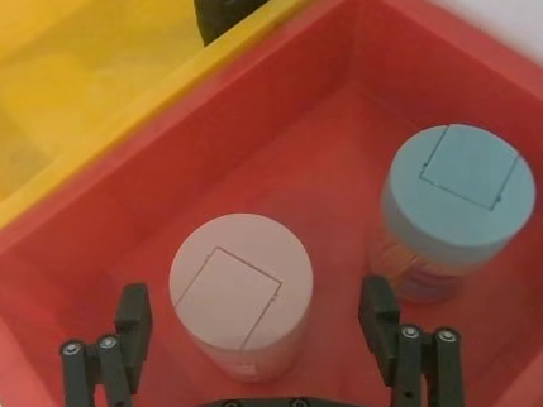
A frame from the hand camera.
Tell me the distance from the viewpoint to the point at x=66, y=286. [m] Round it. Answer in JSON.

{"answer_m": 0.23}

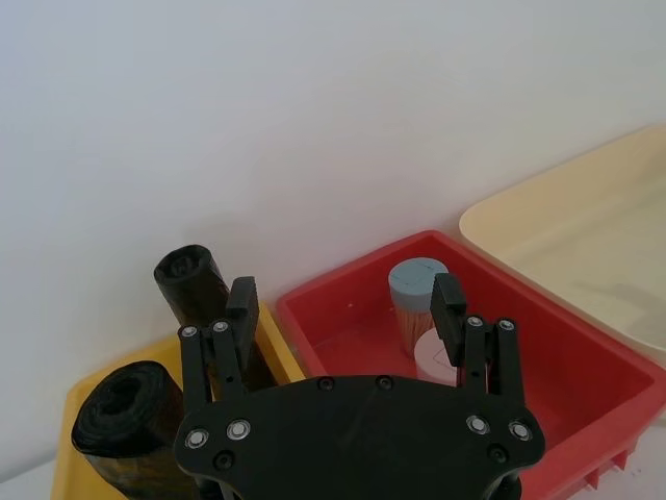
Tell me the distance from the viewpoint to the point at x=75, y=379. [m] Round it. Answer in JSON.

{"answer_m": 0.37}

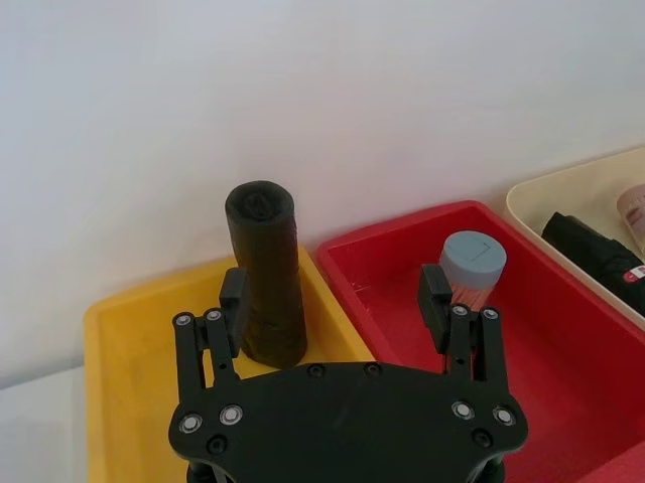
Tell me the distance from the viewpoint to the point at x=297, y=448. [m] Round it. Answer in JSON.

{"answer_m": 0.10}

